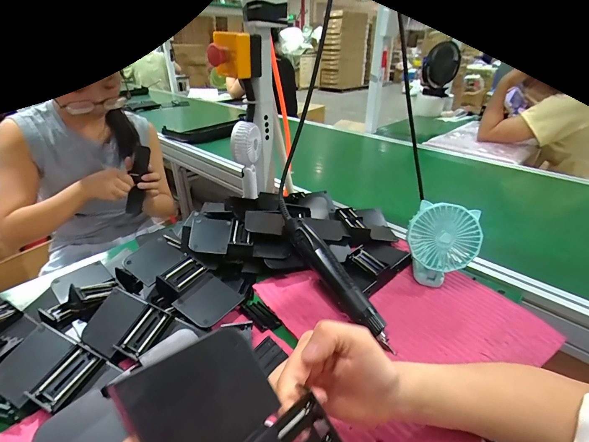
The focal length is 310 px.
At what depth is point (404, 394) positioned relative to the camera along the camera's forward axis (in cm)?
24.5

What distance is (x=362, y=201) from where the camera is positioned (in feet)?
5.737

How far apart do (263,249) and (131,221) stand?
550 millimetres

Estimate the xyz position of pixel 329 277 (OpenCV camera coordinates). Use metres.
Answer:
(0.050, 0.080, 0.436)

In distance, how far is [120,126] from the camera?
798mm

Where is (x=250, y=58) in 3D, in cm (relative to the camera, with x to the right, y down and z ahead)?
(-8.5, -31.2, 59.6)

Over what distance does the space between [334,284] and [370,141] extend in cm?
103.3

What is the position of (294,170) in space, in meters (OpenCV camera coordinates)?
(0.003, -0.325, 1.980)

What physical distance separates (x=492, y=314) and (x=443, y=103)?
4.827 feet

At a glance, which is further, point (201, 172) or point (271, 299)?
point (201, 172)

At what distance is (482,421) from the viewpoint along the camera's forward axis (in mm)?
279

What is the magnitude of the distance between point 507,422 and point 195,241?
43.4 cm

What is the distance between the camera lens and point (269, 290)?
1.574 feet

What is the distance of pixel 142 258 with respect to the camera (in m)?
0.436

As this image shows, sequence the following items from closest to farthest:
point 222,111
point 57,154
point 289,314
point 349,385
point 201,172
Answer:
1. point 349,385
2. point 289,314
3. point 57,154
4. point 201,172
5. point 222,111

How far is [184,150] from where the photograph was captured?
110.9cm

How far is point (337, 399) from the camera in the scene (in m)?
0.254

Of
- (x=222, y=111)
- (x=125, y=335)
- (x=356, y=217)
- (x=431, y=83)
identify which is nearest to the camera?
(x=125, y=335)

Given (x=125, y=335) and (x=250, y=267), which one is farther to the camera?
(x=250, y=267)

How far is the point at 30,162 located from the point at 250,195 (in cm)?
50.9

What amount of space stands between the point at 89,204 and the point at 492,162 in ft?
4.070

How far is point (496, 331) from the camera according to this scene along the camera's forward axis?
0.409 meters
